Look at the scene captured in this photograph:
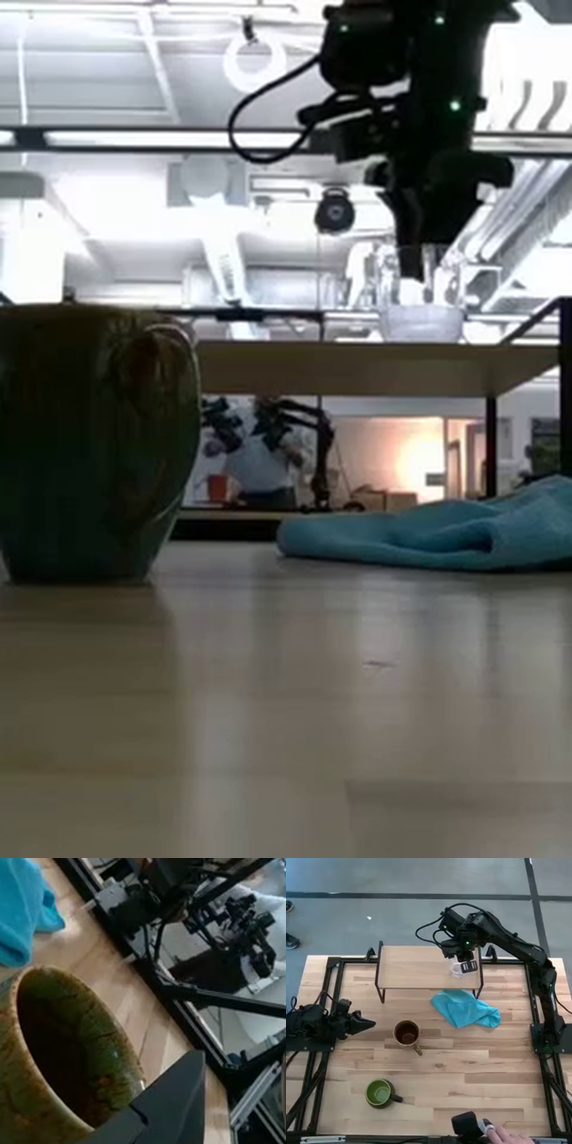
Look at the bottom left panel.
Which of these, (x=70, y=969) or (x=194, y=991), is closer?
(x=70, y=969)

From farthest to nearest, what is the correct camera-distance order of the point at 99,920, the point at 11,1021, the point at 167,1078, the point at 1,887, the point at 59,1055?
the point at 99,920 > the point at 1,887 > the point at 59,1055 > the point at 11,1021 > the point at 167,1078

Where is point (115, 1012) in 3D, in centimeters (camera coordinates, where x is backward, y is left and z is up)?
(-61.3, 3.5, -1.5)

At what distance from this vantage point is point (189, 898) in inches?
30.33

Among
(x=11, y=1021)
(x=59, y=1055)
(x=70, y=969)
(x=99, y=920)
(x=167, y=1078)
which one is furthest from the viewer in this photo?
(x=99, y=920)

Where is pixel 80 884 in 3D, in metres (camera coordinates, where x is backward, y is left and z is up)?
(-0.775, 0.104, 0.200)

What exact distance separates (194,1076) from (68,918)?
601 mm

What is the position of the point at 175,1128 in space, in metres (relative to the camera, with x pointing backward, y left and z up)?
(-0.067, -0.005, -0.020)

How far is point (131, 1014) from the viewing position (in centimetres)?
65.7

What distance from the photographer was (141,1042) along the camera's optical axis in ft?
2.049

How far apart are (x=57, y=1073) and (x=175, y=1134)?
22.2 centimetres

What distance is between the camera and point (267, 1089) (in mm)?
828

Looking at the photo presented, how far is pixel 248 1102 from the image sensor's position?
0.791m

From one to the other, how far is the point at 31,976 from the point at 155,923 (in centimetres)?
63.9

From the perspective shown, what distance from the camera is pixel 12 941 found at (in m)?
0.430

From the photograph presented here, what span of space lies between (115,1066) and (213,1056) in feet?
1.981

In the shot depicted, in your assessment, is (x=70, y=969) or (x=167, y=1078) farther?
(x=70, y=969)

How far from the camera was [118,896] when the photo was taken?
804 millimetres

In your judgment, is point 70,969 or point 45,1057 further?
point 70,969

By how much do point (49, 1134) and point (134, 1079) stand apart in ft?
0.287

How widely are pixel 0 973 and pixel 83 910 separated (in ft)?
1.131

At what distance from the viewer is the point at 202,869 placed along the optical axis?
731 mm

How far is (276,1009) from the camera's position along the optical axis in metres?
0.809
